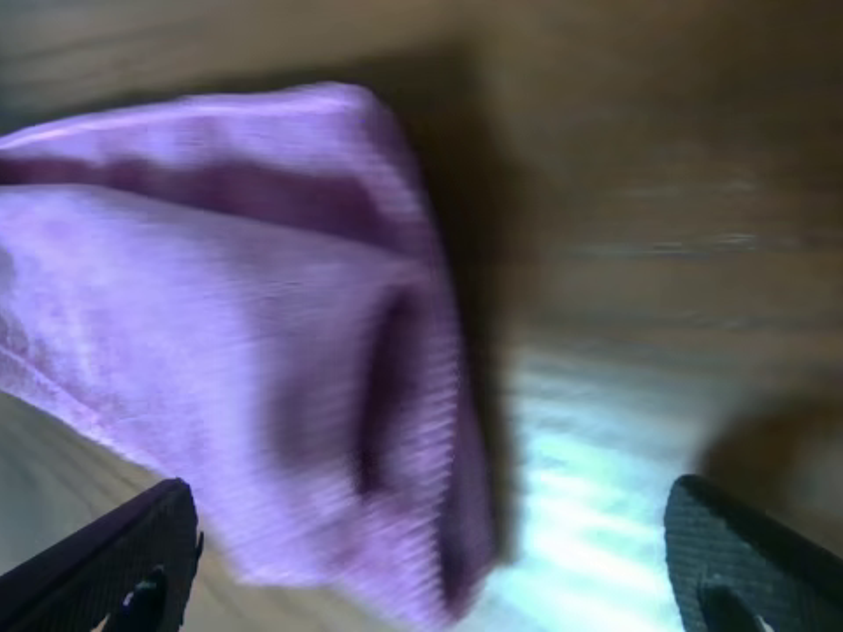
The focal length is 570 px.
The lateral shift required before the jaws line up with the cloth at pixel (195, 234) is 5.7 centimetres to the left.
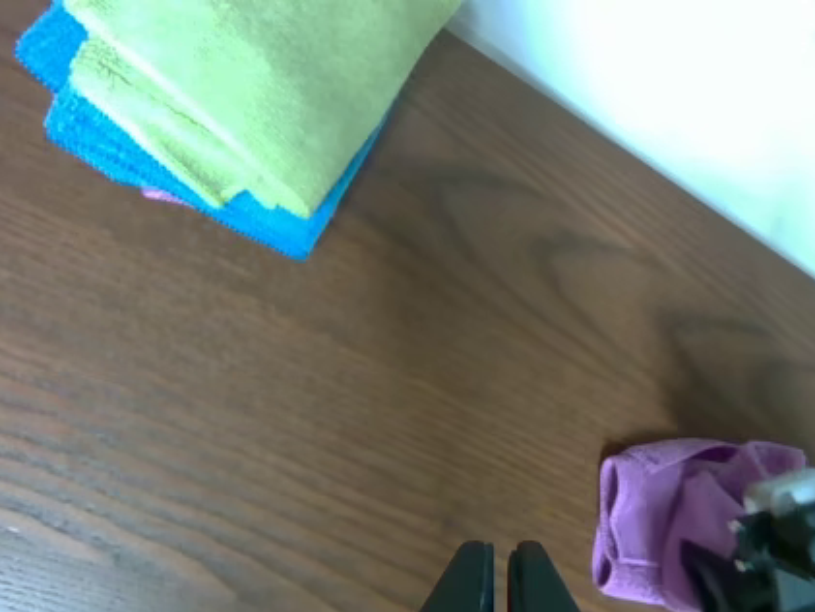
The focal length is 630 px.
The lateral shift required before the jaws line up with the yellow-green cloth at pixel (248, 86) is 10.1 centimetres to the left.
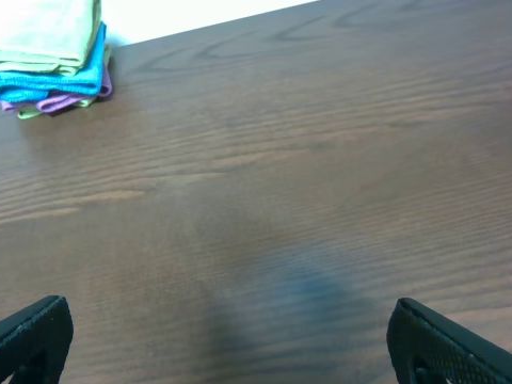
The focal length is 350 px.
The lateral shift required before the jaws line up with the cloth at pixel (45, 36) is 20.4 centimetres to the left.
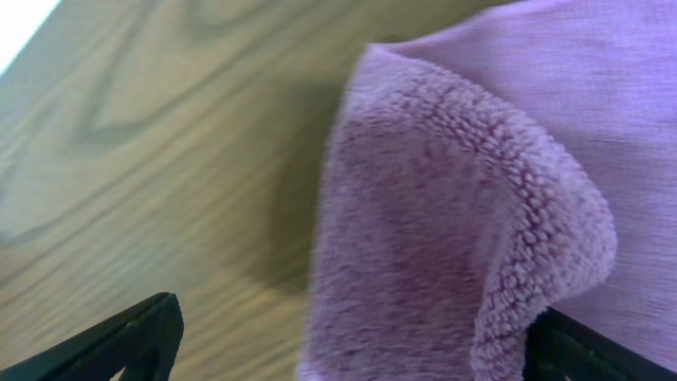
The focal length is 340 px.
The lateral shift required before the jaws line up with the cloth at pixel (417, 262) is 2.6 centimetres to the right.
